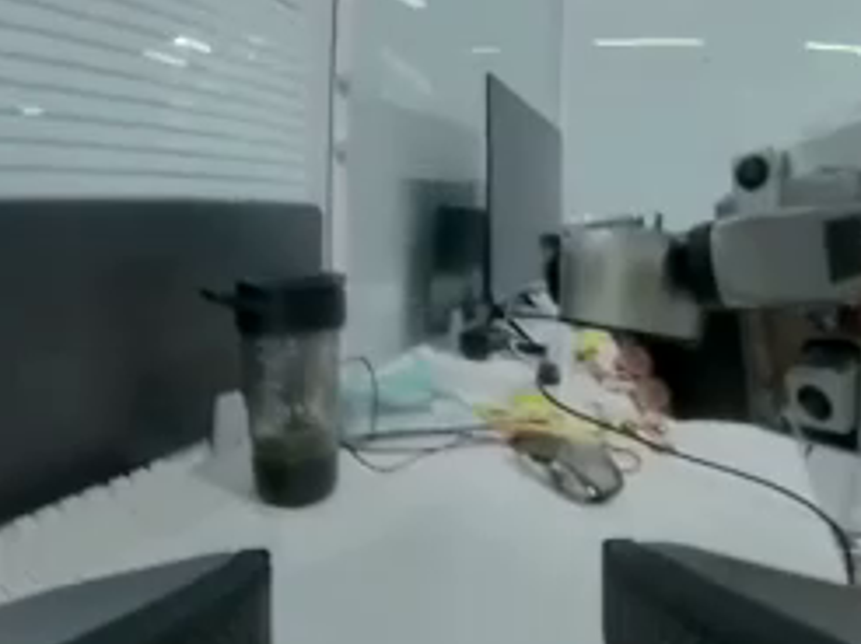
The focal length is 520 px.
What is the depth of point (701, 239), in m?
0.136
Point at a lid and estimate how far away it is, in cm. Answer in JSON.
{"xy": [271, 306], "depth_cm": 38.0}
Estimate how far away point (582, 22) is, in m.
1.593
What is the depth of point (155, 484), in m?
0.375
